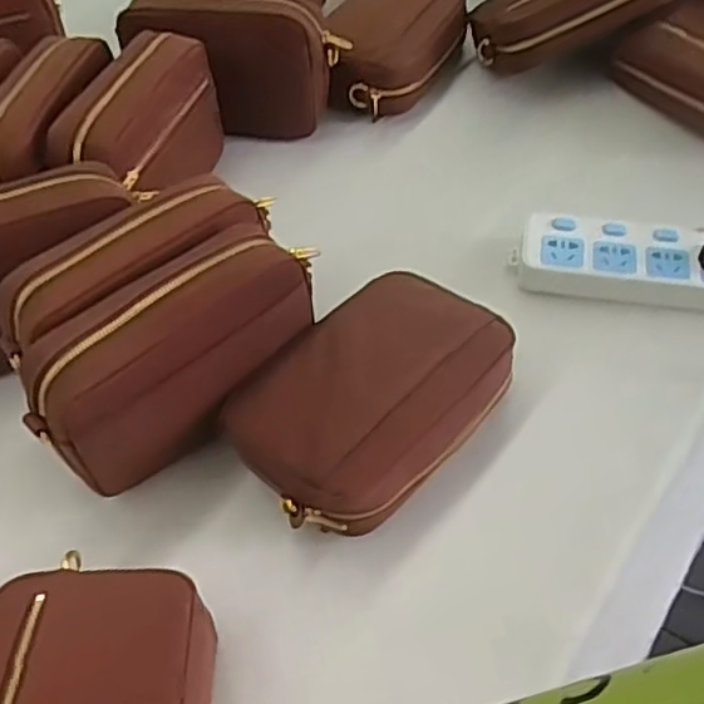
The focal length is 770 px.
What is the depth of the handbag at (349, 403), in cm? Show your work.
Edges: (290, 526), (511, 325)
True size ~ 20.6 cm
Size in pixels = sqrt((511 - 290)**2 + (526 - 325)**2) = 299 px
Depth = focal length * true size / size in pixels = 770 * 20.6 / 299 = 53.1 cm
